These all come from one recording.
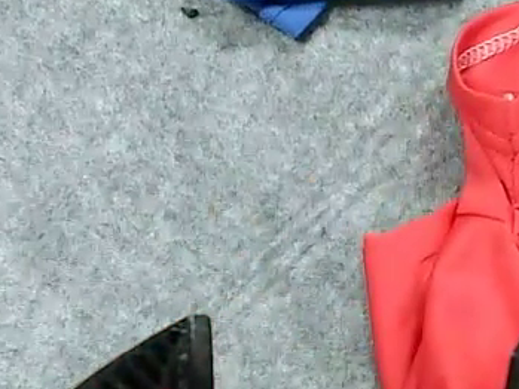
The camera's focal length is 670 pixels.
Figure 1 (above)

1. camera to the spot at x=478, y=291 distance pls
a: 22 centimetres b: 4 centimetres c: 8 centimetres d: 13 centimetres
a: 22 centimetres
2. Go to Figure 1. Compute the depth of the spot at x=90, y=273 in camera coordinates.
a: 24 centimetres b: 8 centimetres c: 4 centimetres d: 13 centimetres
a: 24 centimetres
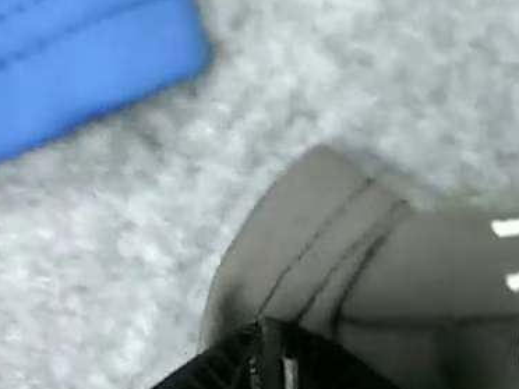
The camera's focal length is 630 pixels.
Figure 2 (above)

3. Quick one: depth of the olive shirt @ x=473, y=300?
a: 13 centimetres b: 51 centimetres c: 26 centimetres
a: 13 centimetres
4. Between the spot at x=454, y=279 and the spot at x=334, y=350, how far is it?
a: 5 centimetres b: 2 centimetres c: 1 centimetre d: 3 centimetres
d: 3 centimetres
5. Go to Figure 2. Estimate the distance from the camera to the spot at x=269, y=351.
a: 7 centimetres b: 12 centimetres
b: 12 centimetres
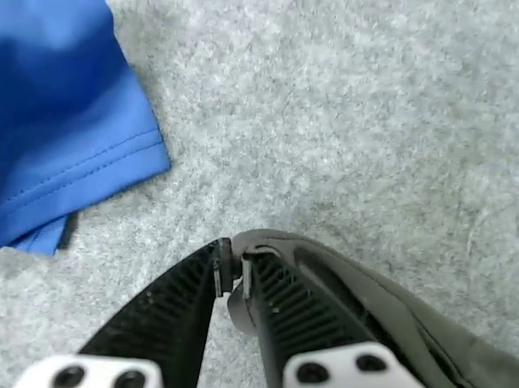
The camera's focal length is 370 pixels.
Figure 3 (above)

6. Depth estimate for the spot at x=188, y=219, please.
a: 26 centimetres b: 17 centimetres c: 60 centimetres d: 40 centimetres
b: 17 centimetres
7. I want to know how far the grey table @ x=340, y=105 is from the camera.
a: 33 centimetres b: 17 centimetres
b: 17 centimetres
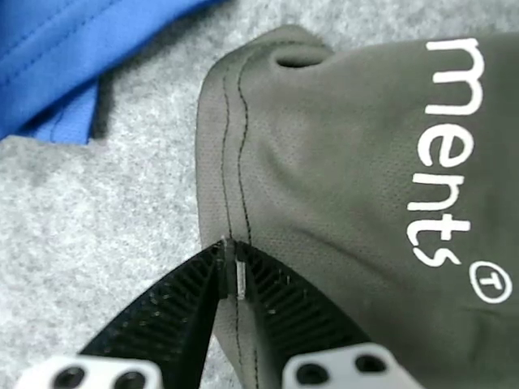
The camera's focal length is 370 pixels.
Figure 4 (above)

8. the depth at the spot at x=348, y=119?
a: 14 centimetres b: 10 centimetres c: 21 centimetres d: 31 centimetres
a: 14 centimetres
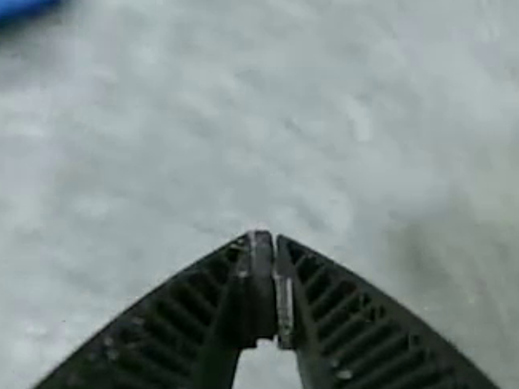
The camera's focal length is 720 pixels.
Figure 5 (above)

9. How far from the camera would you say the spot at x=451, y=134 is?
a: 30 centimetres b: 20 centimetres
b: 20 centimetres
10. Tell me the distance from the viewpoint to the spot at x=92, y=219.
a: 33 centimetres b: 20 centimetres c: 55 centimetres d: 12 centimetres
b: 20 centimetres
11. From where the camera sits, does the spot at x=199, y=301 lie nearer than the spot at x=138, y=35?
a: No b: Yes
b: Yes
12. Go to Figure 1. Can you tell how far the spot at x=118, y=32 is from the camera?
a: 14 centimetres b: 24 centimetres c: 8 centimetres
b: 24 centimetres
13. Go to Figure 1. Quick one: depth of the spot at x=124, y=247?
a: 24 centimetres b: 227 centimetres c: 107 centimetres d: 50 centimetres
a: 24 centimetres
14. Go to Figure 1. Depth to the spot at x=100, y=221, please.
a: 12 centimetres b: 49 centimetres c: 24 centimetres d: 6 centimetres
c: 24 centimetres
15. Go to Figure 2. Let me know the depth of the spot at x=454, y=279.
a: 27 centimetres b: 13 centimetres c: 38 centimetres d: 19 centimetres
b: 13 centimetres
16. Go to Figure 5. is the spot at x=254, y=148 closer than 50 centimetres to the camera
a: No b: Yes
b: Yes
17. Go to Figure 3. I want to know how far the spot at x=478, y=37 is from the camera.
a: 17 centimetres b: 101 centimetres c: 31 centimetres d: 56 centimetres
a: 17 centimetres
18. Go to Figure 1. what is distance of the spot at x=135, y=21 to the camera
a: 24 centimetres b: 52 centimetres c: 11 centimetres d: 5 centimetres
a: 24 centimetres
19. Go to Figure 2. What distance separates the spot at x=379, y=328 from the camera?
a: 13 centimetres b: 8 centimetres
a: 13 centimetres
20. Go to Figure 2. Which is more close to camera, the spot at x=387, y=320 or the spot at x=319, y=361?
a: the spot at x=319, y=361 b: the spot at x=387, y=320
a: the spot at x=319, y=361
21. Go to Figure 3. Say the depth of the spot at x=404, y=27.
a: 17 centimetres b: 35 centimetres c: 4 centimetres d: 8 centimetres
a: 17 centimetres
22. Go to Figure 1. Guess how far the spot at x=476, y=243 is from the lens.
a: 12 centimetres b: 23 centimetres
b: 23 centimetres
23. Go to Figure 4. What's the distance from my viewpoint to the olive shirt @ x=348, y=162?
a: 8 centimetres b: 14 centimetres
b: 14 centimetres
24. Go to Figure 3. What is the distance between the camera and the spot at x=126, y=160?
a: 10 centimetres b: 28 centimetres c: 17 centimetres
c: 17 centimetres
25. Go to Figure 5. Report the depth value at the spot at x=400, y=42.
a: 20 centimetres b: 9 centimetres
a: 20 centimetres
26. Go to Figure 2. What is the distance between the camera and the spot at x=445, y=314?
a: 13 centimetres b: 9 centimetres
a: 13 centimetres
